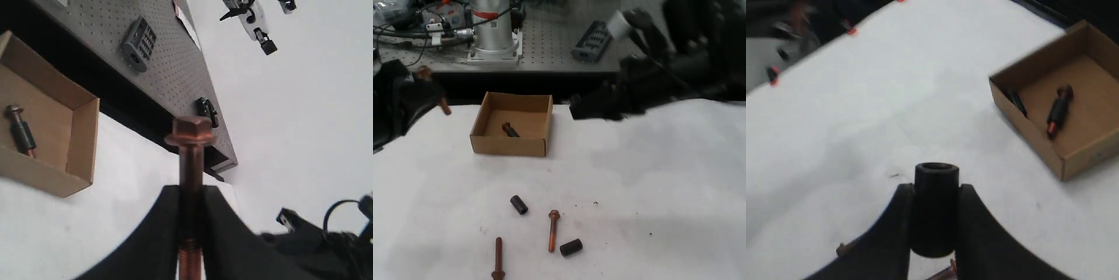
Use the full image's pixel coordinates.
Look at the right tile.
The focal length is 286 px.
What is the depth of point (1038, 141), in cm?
31.5
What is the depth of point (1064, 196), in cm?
30.7
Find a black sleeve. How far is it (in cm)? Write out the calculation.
Position in the image: (936, 224)
Edges: (932, 258), (936, 162)
Size in pixels = √((936 - 932)² + (258 - 162)²) = 96 px
Physical size ≈ 3.7 cm
Depth = focal length × physical size / size in pixels = 286 × 3.7 / 96 = 11.0 cm
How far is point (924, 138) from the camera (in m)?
0.401
